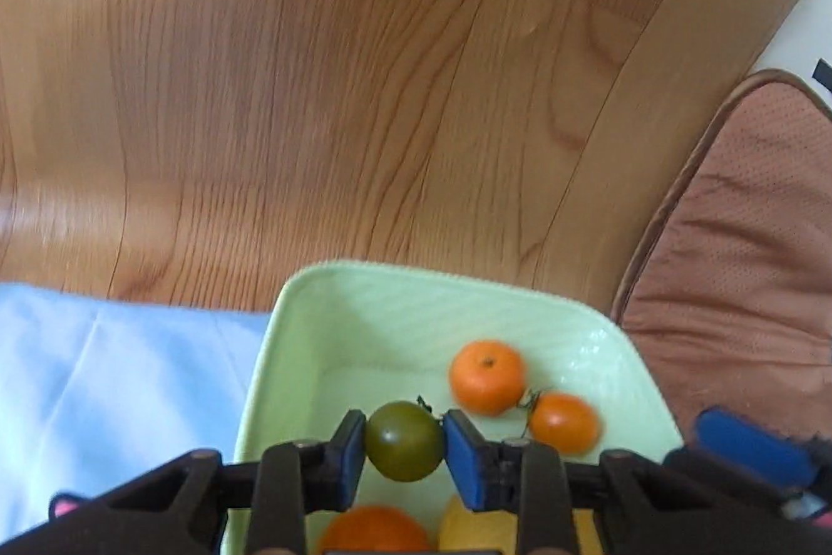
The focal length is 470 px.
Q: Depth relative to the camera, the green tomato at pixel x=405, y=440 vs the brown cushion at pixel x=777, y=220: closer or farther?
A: closer
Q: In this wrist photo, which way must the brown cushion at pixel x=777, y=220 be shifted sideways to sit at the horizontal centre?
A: left
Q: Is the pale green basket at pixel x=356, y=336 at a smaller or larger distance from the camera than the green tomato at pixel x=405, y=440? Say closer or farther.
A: farther
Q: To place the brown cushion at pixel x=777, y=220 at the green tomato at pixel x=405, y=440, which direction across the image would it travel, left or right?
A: left
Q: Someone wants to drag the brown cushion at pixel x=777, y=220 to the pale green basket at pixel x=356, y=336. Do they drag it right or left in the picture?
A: left
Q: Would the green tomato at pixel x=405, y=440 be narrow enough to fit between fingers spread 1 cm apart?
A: no
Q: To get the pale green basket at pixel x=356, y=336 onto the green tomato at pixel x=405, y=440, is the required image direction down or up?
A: down
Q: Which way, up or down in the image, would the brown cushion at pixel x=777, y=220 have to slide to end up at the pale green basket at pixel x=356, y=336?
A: down
